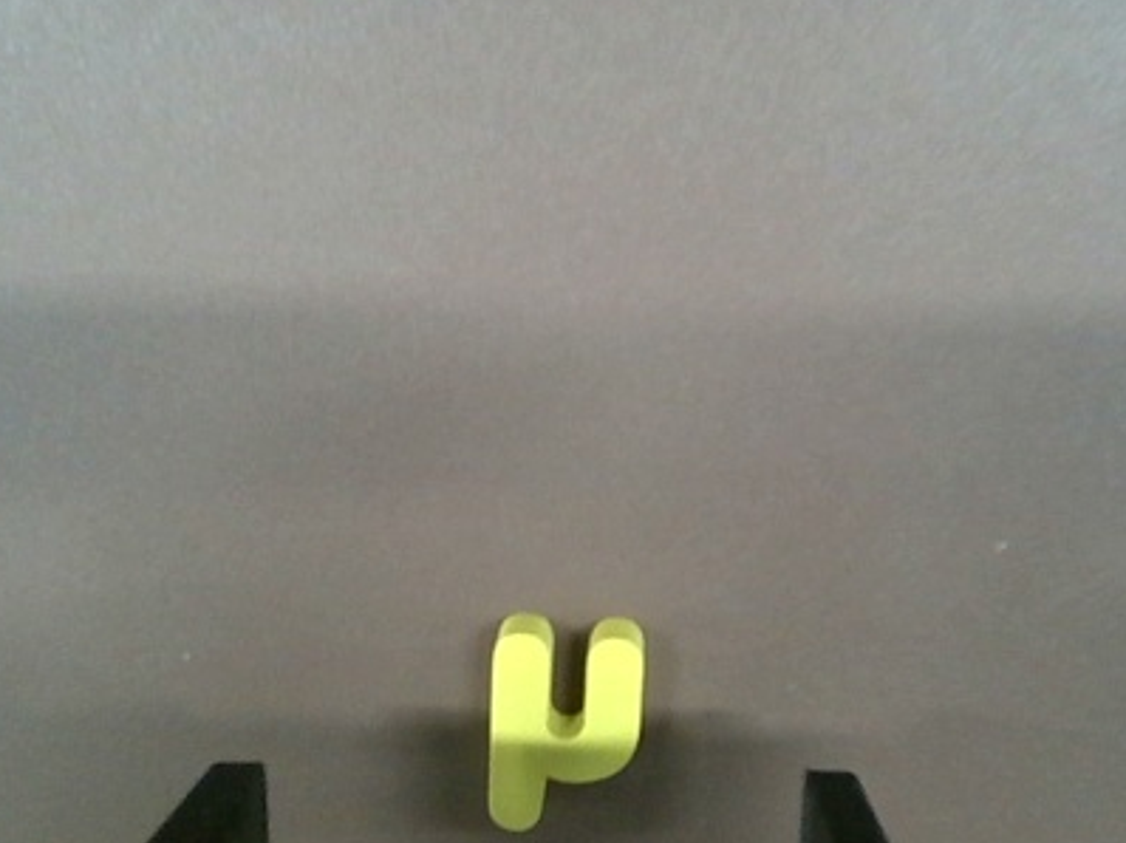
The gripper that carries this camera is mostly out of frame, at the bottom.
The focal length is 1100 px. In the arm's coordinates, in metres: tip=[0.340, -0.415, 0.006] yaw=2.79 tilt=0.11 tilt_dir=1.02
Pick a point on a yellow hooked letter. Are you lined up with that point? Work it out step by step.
Yellow hooked letter: pixel (555, 722)
Where the gripper would land: (538, 812)
Gap right in the image ≈ 0.003 m
Gap up in the image ≈ 0.014 m
Image right, in the arm's axes = (cos(yaw), sin(yaw)) = (cos(2.79), sin(2.79)) = (-0.939, 0.344)
Image up, in the arm's axes = (-sin(yaw), cos(yaw)) = (-0.344, -0.939)
Move = gap right * image right + gap up * image up = 0.003 * (-0.939, 0.344) + 0.014 * (-0.344, -0.939) = (-0.008, -0.012) m
Target = tip + move = (0.340, -0.415) + (-0.008, -0.012) = (0.332, -0.427) m
Length of the move = sqrt((-0.008)^2 + (-0.012)^2) = 0.014 m
Lined up (within 0.02 m)? 0.014 < 0.02, so yes
